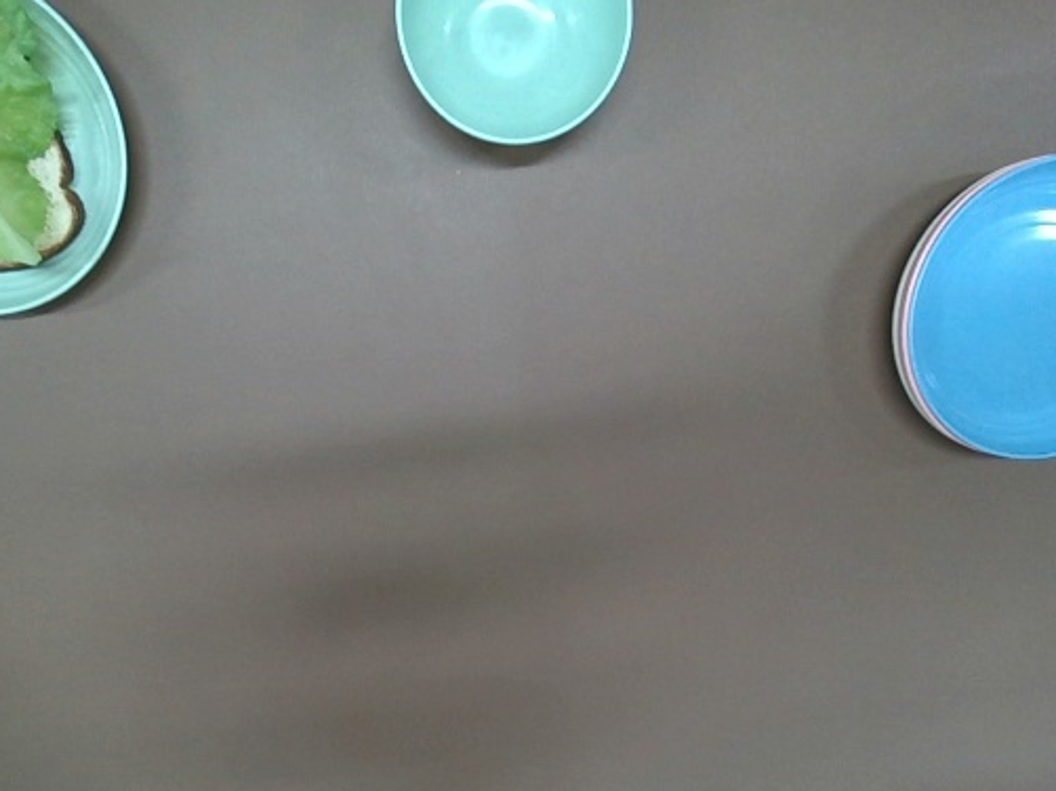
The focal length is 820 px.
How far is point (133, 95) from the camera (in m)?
0.506
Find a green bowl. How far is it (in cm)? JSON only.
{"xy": [516, 62], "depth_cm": 50.5}
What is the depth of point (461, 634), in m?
0.618
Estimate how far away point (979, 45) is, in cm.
52.3
